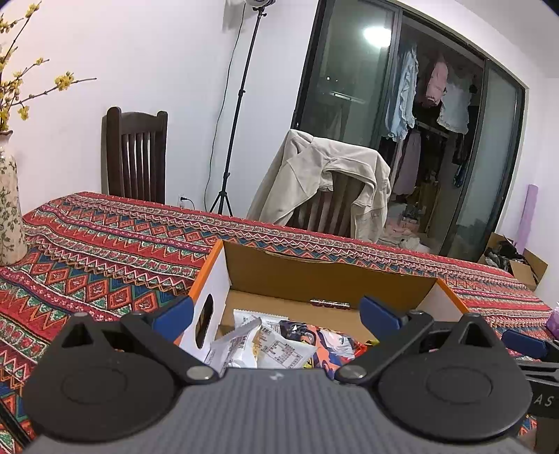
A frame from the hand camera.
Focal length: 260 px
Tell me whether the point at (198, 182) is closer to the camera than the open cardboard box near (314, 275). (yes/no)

no

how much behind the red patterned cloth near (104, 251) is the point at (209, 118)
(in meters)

1.10

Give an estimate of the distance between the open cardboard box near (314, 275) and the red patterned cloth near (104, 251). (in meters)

0.32

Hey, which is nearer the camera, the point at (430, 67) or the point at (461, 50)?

point at (461, 50)

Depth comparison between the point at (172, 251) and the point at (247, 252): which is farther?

point at (172, 251)

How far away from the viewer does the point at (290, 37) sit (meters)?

1.44

